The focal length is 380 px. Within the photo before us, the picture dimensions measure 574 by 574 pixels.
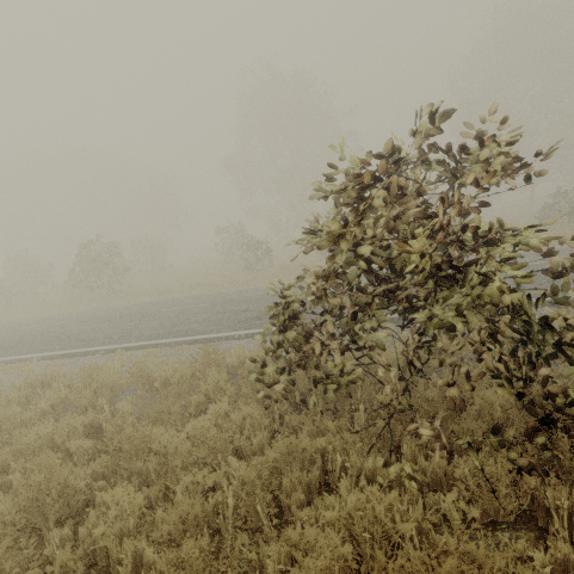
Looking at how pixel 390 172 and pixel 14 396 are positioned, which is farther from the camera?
pixel 14 396

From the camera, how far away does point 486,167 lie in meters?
4.16

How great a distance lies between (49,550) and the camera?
11.8 feet

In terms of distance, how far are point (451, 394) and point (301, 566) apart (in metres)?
2.23

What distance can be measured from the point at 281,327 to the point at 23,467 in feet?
12.8

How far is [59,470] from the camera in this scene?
426 cm

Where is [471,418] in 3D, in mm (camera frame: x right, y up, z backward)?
(2044, -1462, -4540)

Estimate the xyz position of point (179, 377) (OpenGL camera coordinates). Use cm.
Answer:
(-203, -169, -703)

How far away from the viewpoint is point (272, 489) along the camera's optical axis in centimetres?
435

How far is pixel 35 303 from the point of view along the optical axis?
21.5m

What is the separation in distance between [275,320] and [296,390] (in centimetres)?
140

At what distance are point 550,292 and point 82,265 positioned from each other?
69.0 ft

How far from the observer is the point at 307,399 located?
587 cm

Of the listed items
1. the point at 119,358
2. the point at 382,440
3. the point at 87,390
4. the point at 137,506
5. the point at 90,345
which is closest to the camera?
the point at 137,506

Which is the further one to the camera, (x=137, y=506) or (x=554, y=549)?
(x=137, y=506)

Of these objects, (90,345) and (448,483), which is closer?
(448,483)

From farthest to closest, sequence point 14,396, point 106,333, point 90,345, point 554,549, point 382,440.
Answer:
point 106,333 > point 90,345 > point 14,396 > point 382,440 > point 554,549

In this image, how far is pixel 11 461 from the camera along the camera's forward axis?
4.89 meters

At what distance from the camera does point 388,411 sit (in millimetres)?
5265

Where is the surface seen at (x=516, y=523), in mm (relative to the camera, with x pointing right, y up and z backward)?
(1987, -2068, -3625)
